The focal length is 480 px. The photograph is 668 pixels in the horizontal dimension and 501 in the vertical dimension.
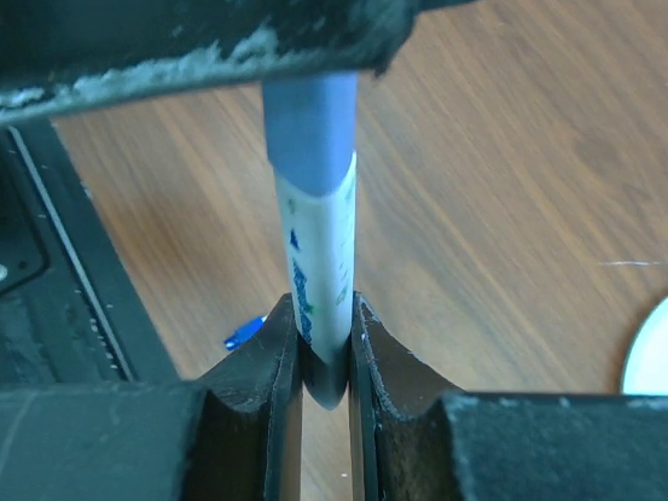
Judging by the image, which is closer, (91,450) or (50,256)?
(91,450)

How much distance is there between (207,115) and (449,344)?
26.6 cm

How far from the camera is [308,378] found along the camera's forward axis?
127mm

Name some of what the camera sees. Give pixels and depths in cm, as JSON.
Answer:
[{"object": "thin white stick pen", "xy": [324, 232], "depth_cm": 8.4}]

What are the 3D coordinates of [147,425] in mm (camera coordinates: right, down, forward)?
(-13, 12, 33)

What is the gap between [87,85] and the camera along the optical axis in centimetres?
5.9

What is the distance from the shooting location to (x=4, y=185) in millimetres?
369

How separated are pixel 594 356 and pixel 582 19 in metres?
0.285

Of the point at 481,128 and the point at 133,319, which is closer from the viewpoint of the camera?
the point at 133,319

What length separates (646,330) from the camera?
0.344 metres

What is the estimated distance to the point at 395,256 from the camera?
36.6 cm

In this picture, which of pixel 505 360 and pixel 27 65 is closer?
pixel 27 65

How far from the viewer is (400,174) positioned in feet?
1.244

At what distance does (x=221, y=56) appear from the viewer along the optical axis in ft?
0.163

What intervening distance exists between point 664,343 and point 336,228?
0.361m

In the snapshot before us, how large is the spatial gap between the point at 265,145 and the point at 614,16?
1.060ft

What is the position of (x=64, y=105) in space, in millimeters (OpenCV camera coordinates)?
(-36, -19, 63)

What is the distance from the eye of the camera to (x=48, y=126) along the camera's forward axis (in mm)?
390
